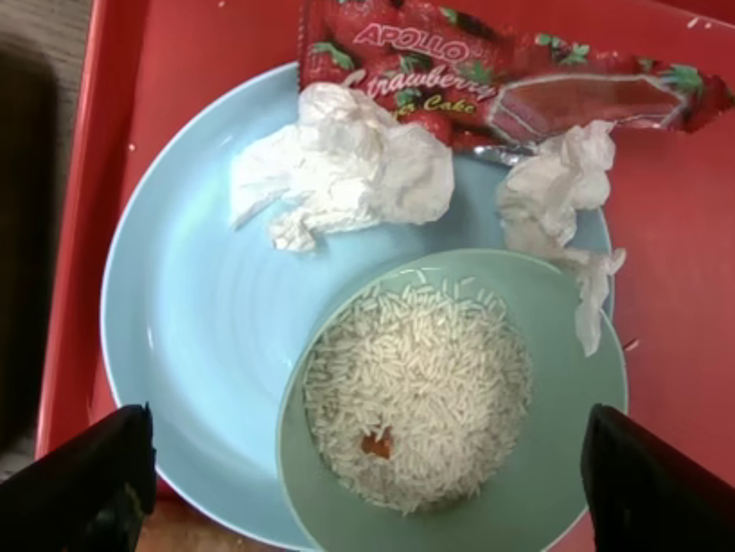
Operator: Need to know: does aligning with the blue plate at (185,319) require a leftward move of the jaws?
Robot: Yep
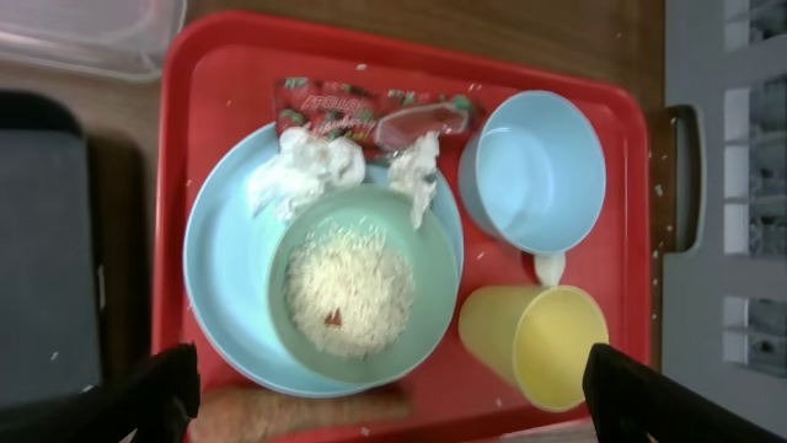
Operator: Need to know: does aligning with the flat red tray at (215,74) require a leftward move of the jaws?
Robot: Yep
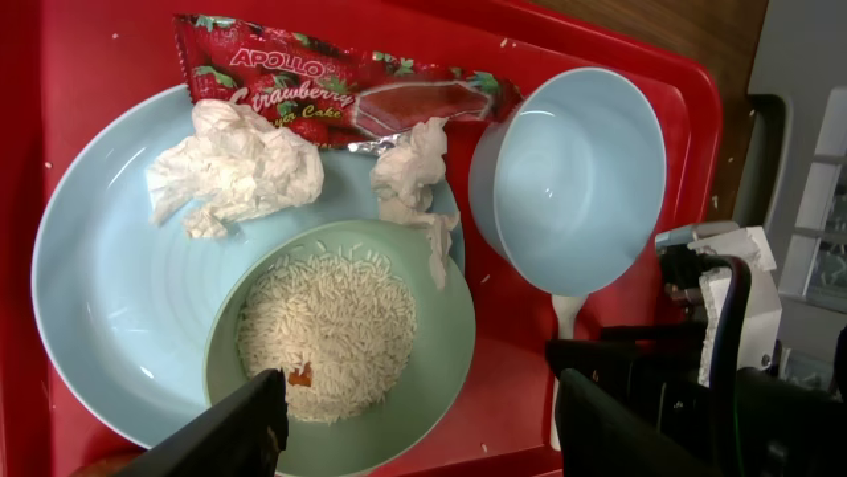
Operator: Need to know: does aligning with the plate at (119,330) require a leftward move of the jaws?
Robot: Yep
